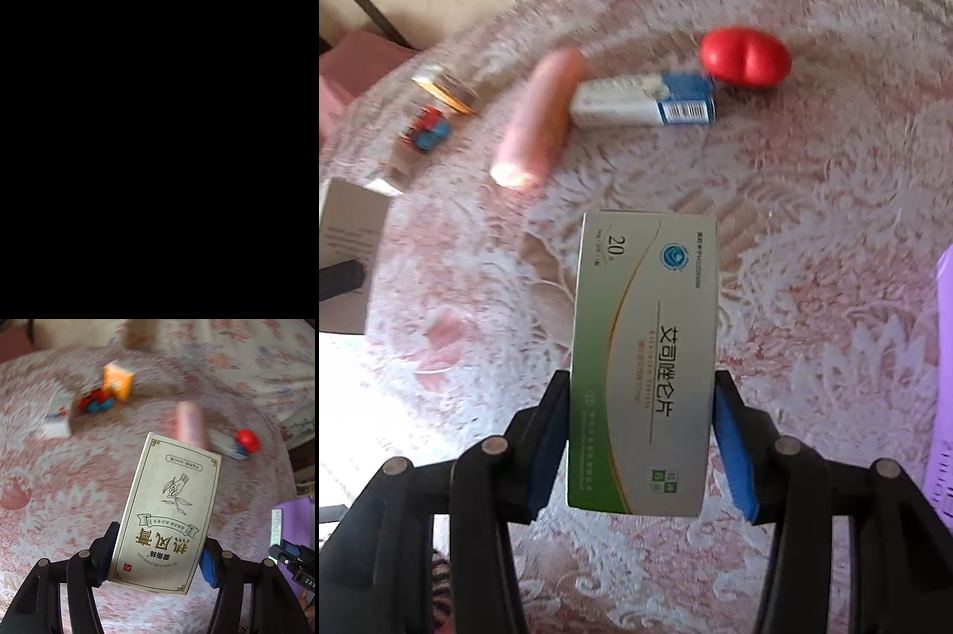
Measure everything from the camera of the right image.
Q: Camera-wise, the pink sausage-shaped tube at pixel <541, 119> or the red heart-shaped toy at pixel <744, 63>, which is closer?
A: For the pink sausage-shaped tube at pixel <541, 119> versus the red heart-shaped toy at pixel <744, 63>, closer to the camera is the red heart-shaped toy.
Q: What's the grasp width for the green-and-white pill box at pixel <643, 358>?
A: From the image, the width of the green-and-white pill box at pixel <643, 358> is estimated at 0.046 m.
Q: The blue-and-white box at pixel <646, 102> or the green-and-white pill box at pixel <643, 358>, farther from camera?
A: Of the blue-and-white box at pixel <646, 102> and the green-and-white pill box at pixel <643, 358>, the more distant from the viewpoint is the blue-and-white box.
